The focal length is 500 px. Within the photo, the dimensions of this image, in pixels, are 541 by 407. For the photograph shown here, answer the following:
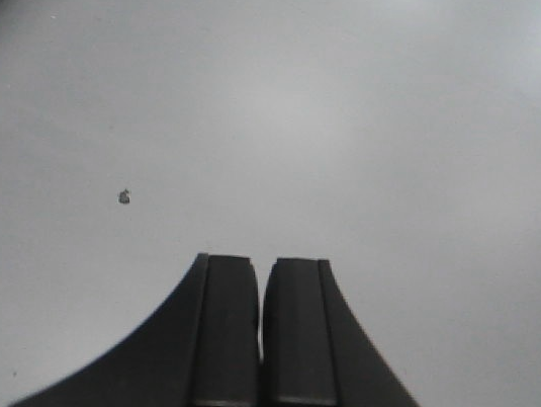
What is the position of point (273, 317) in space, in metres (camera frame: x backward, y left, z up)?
(-0.092, -0.001, -0.021)

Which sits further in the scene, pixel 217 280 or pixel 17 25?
pixel 17 25

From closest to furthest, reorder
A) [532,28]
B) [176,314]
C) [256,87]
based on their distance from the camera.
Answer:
[176,314]
[256,87]
[532,28]

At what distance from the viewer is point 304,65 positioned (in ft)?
5.501

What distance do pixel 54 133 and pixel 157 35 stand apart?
89.6cm

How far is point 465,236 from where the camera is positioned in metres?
1.030

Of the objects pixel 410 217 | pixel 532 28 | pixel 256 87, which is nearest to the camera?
pixel 410 217

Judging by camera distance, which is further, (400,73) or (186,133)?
(400,73)

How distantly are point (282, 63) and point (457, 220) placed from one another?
0.909 meters

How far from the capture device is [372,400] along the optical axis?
7.3 cm

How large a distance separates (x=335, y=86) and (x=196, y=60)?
0.491 m

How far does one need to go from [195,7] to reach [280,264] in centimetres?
212.7

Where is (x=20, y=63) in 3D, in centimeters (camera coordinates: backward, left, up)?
(-124.8, 63.9, 35.9)

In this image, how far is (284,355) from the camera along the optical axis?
0.272 ft

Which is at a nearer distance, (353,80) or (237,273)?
(237,273)

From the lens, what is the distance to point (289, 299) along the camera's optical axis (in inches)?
3.79

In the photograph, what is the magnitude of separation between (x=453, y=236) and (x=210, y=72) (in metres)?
0.924

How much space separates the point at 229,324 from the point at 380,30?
2.143m

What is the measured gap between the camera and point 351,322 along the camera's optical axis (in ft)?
0.313

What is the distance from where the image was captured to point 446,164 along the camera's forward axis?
3.551 feet

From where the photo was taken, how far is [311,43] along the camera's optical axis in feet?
6.148

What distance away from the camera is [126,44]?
1.659 metres

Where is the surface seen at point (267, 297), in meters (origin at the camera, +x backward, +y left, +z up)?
(-0.105, 0.001, -0.019)
